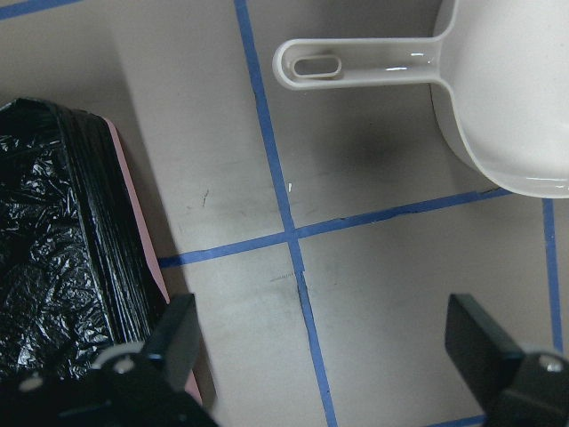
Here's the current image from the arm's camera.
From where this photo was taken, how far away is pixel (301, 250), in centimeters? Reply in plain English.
The estimated depth of pixel (301, 250) from the camera is 39 cm.
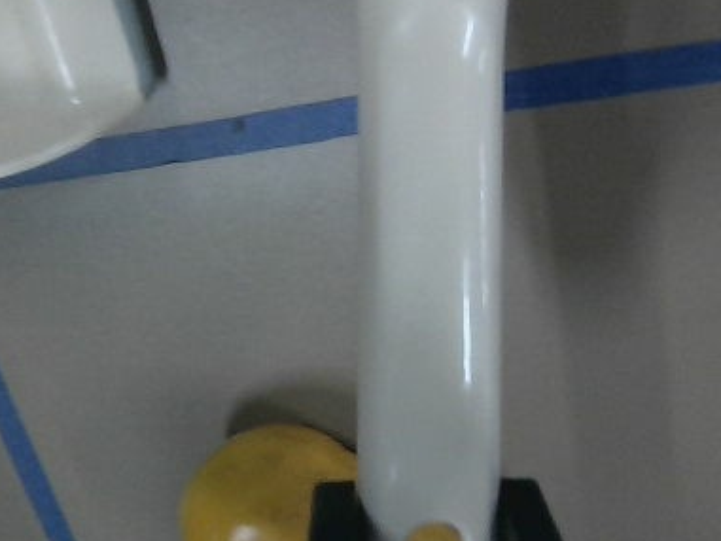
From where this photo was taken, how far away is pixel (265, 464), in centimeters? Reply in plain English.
The estimated depth of pixel (265, 464) from the camera is 24 cm.
